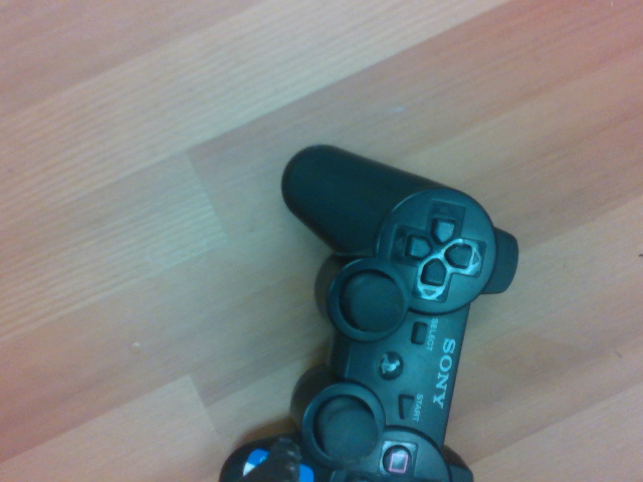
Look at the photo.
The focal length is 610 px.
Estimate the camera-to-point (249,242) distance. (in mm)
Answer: 247
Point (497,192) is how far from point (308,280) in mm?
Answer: 86
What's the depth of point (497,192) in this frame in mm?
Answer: 252
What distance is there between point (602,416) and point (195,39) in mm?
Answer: 225
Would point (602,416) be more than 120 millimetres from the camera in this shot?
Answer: Yes
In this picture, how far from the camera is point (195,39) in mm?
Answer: 244
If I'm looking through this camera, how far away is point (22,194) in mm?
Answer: 239
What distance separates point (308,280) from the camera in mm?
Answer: 249
